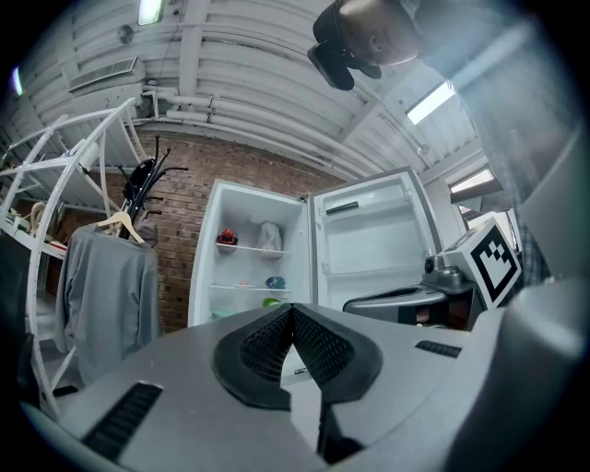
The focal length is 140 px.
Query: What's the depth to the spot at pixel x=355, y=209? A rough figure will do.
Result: around 0.48 m
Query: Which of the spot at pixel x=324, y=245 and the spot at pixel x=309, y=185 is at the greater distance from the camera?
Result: the spot at pixel x=309, y=185
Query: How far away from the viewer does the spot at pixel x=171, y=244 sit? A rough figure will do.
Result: around 0.86 m
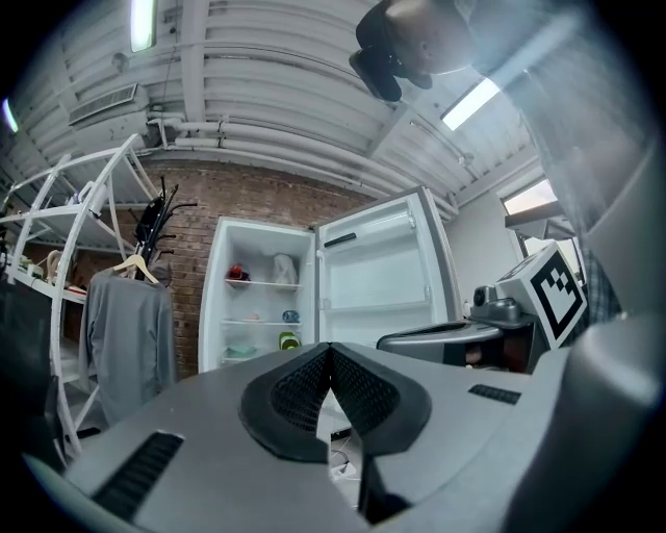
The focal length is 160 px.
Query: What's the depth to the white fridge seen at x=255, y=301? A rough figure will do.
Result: around 0.97 m
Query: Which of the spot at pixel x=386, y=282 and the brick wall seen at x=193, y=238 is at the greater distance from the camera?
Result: the brick wall seen at x=193, y=238
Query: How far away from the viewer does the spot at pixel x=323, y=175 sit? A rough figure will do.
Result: around 1.69 m
